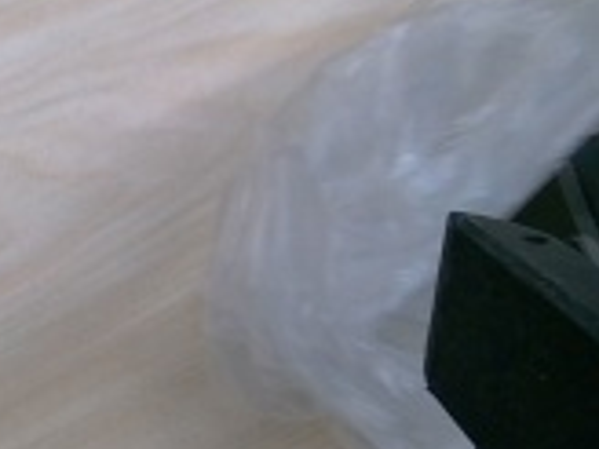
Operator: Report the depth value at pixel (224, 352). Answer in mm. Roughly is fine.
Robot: It's roughly 193 millimetres from the lens.
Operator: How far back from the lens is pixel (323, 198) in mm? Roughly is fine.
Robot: Somewhere near 208 millimetres.
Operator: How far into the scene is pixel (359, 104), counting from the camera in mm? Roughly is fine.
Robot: Approximately 216 millimetres.
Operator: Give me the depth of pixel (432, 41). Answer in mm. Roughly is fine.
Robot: It's roughly 225 millimetres from the lens.
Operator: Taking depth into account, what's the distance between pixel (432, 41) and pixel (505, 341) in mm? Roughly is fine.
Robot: approx 142 millimetres
